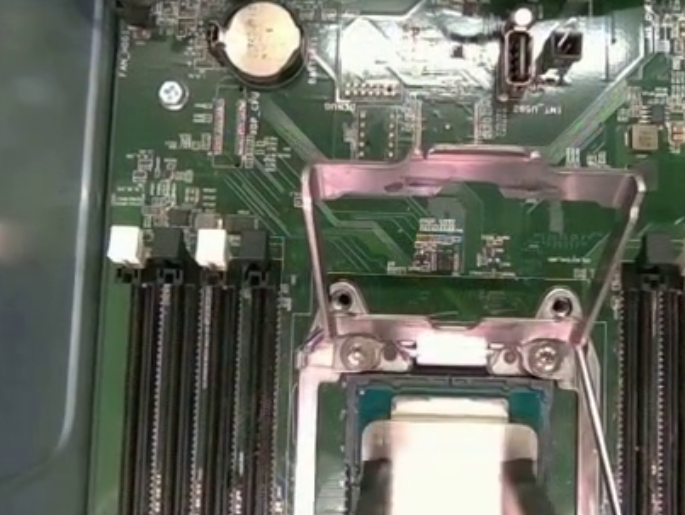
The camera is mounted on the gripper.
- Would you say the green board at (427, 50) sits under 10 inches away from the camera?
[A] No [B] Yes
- [B] Yes
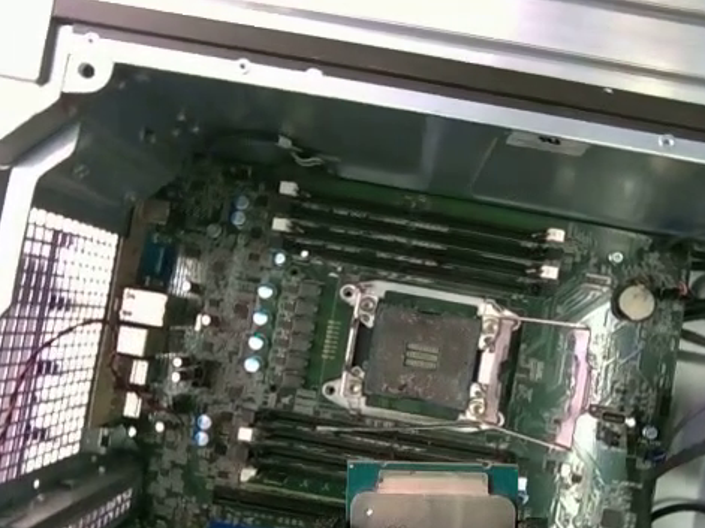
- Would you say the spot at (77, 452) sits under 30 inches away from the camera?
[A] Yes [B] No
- [A] Yes
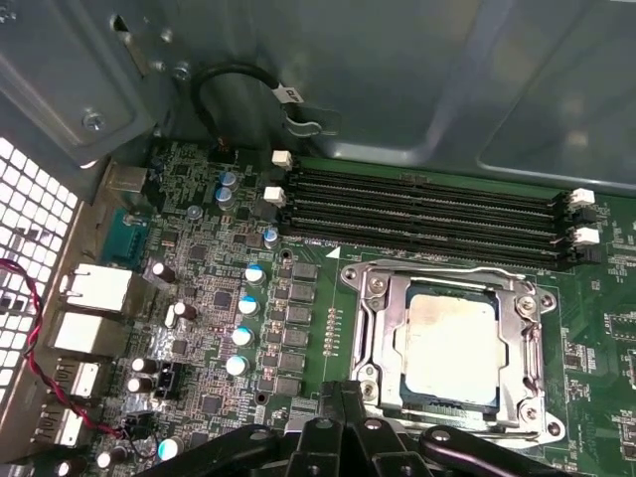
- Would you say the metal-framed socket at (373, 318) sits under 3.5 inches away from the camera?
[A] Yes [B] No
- [B] No
